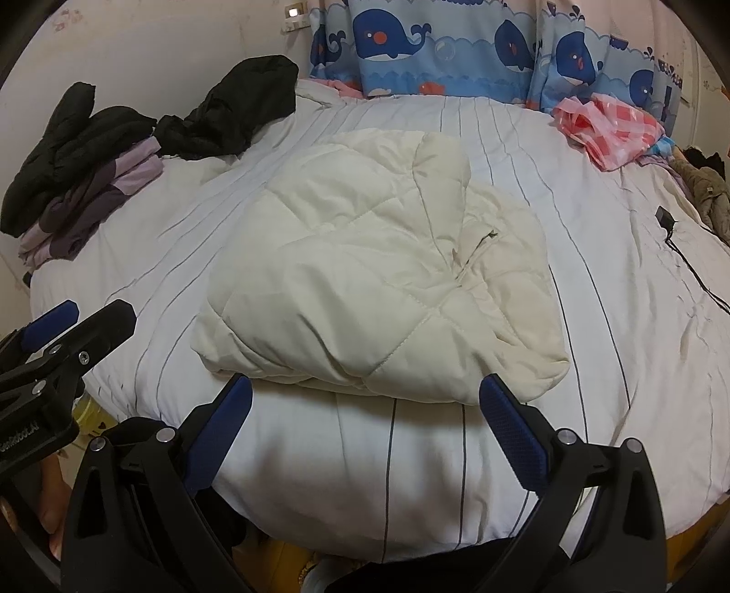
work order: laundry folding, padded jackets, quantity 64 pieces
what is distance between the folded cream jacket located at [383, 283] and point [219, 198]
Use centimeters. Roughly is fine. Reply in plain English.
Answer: In the real scene, the folded cream jacket located at [383, 283] and point [219, 198] are separated by 53cm, point to point.
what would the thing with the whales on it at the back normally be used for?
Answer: it looks like a curtain, which is normally hung up to block light or give some privacy.
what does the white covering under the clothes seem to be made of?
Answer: fabric, with thin dark stripes
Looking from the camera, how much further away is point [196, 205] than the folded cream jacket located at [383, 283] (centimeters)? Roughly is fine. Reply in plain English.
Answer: Relative to the folded cream jacket located at [383, 283], point [196, 205] is further back by 35cm.
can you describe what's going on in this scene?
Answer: a gripper with dark jaws is reaching toward a puffy cream garment lying on a white striped sheet. dark and purplish clothes are piled on the left, and a pink and white checked cloth sits at the back right. a blue curtain with cartoon whales hangs behind it all.
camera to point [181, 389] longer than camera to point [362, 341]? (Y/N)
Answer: Y
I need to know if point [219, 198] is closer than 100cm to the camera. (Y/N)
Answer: Y
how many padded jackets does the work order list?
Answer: 64 pieces
